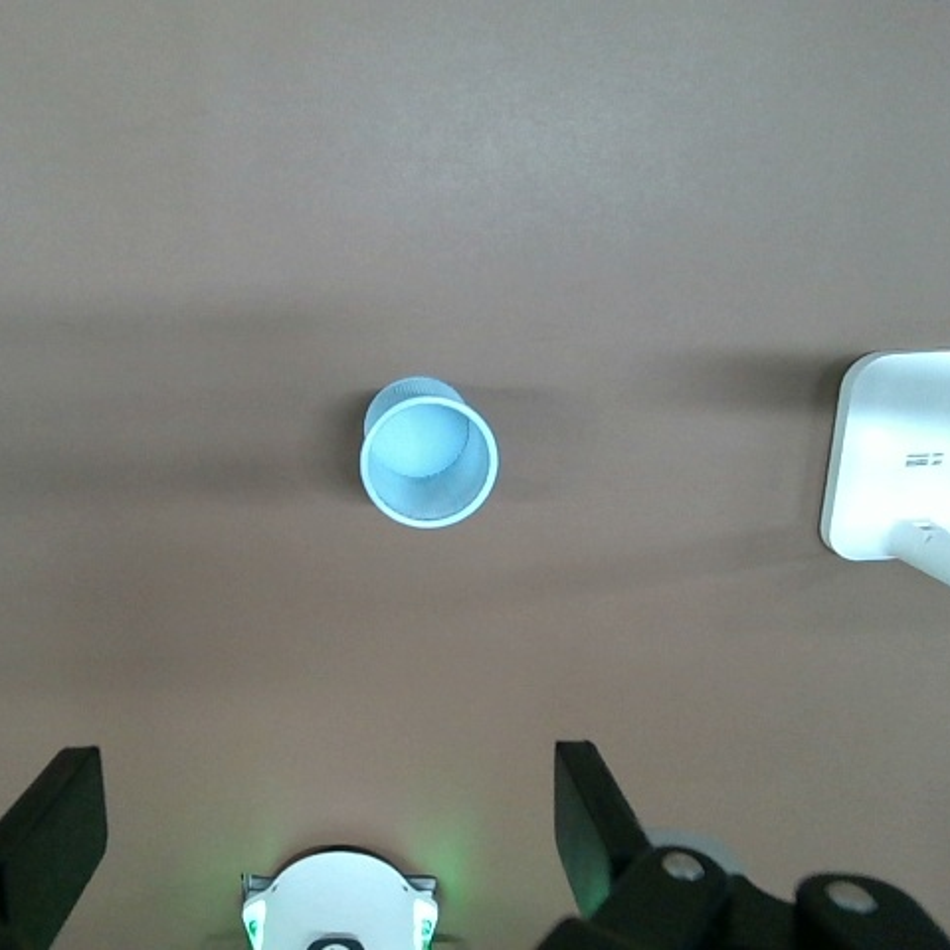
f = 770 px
hmm, the blue cup at pixel (428, 452)... left of my hand or right?
A: left B: right
B

In gripper-forward terms, how far away is the blue cup at pixel (428, 452) from the tips?
A: 91.3cm B: 29.9cm C: 43.4cm D: 63.0cm
C

Up or down, and how much, to bring the fingers in line with the blue cup at pixel (428, 452) in the wrist camera picture?
A: 3.0cm down B: 3.0cm up
B

